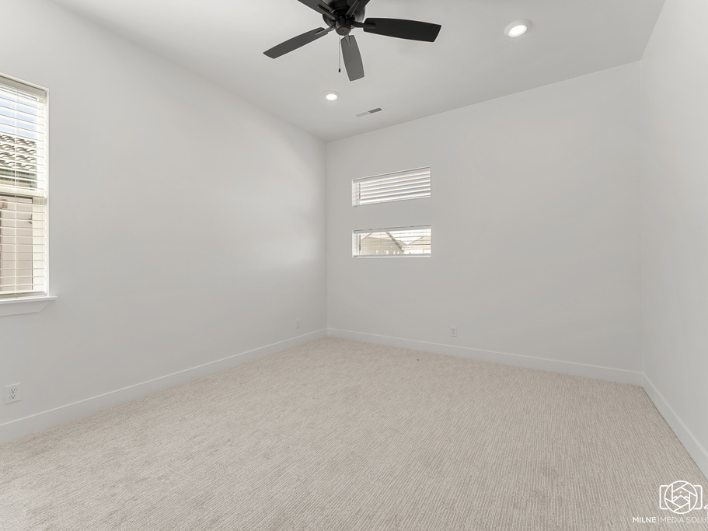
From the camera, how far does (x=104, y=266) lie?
7.70 feet

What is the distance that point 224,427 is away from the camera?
2127 mm

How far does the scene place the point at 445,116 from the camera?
388 centimetres

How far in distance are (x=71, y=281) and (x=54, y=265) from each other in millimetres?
144

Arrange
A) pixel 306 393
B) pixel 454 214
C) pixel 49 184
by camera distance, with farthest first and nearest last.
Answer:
pixel 454 214
pixel 306 393
pixel 49 184

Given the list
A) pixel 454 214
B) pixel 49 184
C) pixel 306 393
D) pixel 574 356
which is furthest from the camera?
pixel 454 214

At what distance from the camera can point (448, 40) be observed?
2.57 metres

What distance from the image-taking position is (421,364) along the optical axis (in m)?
3.53

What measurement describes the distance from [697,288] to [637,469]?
1.04 metres

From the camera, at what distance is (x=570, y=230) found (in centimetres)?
325

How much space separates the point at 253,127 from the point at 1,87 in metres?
2.04

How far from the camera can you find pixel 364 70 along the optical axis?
2.97m

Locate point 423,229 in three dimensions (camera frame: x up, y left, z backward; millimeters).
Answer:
(449, -856, -4094)

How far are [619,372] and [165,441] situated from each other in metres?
3.74

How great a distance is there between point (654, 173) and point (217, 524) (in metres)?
3.63

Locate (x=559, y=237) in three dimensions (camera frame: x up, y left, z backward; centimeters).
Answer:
(28, -202, -329)

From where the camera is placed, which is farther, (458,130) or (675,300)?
(458,130)

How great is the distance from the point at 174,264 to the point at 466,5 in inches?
119

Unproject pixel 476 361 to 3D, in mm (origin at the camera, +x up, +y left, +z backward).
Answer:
(-1068, -1339, -3633)

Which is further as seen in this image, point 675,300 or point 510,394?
point 510,394

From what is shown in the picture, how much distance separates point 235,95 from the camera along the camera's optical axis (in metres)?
3.38

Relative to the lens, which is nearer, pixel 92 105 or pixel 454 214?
pixel 92 105

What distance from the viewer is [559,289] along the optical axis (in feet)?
10.8
